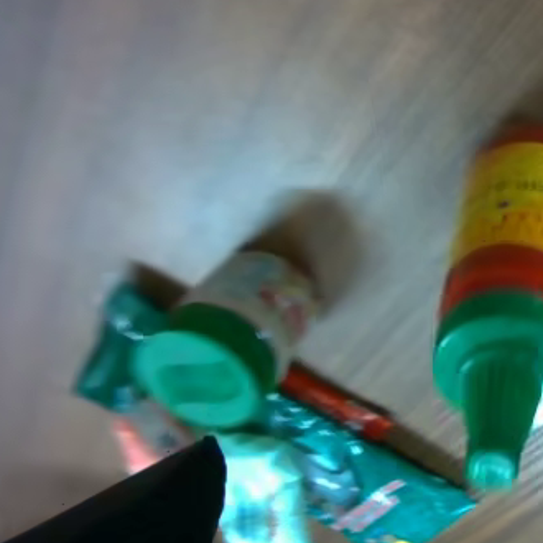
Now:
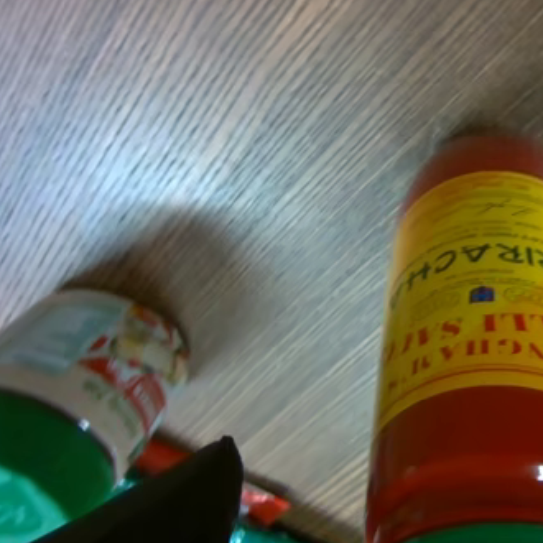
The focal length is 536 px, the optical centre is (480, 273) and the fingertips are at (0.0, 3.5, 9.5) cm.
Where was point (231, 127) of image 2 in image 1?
[351, 131]
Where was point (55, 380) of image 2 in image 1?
[244, 303]
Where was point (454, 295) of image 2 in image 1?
[488, 207]
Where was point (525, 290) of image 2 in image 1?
[528, 201]
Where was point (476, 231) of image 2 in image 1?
[503, 174]
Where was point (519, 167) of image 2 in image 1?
[539, 139]
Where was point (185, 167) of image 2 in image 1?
[320, 161]
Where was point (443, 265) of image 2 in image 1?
[483, 195]
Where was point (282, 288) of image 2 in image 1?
[384, 246]
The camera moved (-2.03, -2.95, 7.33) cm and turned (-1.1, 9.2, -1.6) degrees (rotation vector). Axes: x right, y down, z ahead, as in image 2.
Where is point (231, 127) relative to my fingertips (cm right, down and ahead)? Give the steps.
In image 1: (351, 131)
Lens distortion: small, but the parallax is too slight for a reliable depth
Depth ≈ 18.4 cm
Right of the camera = (x - centre x) * depth / focal length = (231 - 480) * 18.4 / 536 = -8.5 cm
Down from the camera = (y - centre y) * depth / focal length = (127 - 273) * 18.4 / 536 = -5.0 cm
Offset = (right, down, depth) - fingertips = (-8.5, -5.0, 18.4) - (0.0, 3.5, 9.5) = (-8.5, -8.5, 8.9) cm
Would the fingertips close on that exact spot? no
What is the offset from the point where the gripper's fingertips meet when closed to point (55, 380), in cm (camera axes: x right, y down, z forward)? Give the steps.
In image 1: (244, 303)
Lens distortion: small
Corrected for the turn = (244, 303) rotated by (1.1, -9.2, 1.6) degrees = (132, 286)
Shift in y = 286 - 380 = -94 px
Pixels from centre = 286 - 273 = 13 px
Depth = (focal length * move down - pixels from centre * move ahead) / shift = (536 * (-2.95) - 13 * 7.33) / (-94) = (-1581.2 - 95.29) / (-94) = -1676.49 / (-94) = 17.8 cm
Right of the camera ≈ -14.3 cm
Down from the camera ≈ 3.6 cm
Offset = (right, down, depth) - fingertips = (-14.3, 3.6, 17.8) - (0.0, 3.5, 9.5) = (-14.3, 0.1, 8.3) cm
Would the fingertips close on that exact spot? no
